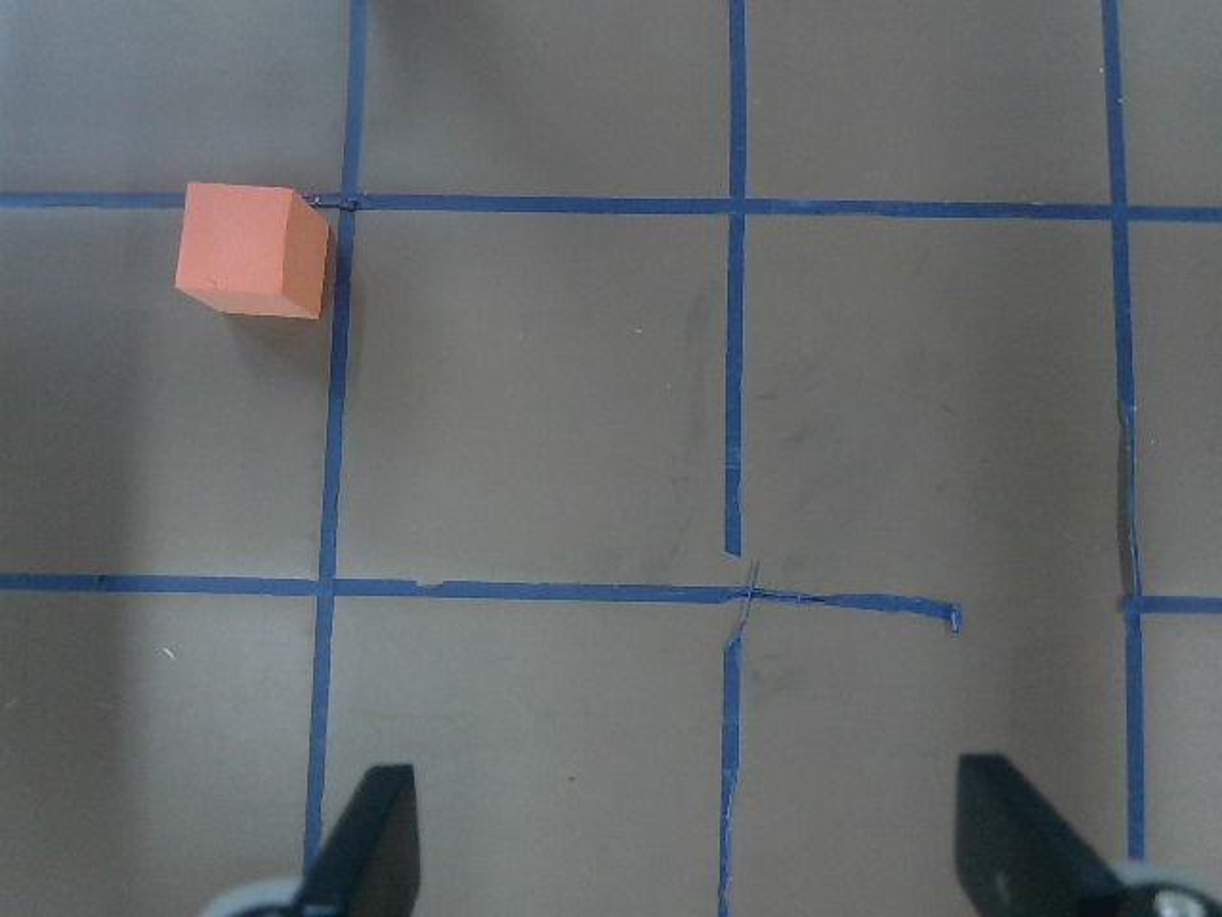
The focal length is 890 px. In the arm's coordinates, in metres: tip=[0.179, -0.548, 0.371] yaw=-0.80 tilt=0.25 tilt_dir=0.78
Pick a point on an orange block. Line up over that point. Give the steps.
Orange block: pixel (252, 253)
Going straight down, the gripper lands at: (645, 652)
Offset right in the image ≈ -0.212 m
Offset up in the image ≈ 0.225 m
Image right, in the arm's axes = (cos(yaw), sin(yaw)) = (cos(-0.80), sin(-0.80)) = (0.697, -0.717)
Image up, in the arm's axes = (-sin(yaw), cos(yaw)) = (0.717, 0.697)
Move = offset right · image right + offset up · image up = -0.212 · (0.697, -0.717) + 0.225 · (0.717, 0.697) = (0.014, 0.309) m
Goal = tip + move = (0.179, -0.548) + (0.014, 0.309) = (0.193, -0.239) m
Distance to move = √(0.014² + 0.309²) = 0.309 m
Lined up before moving (within 0.02 m)? 0.309 ≥ 0.02, so no
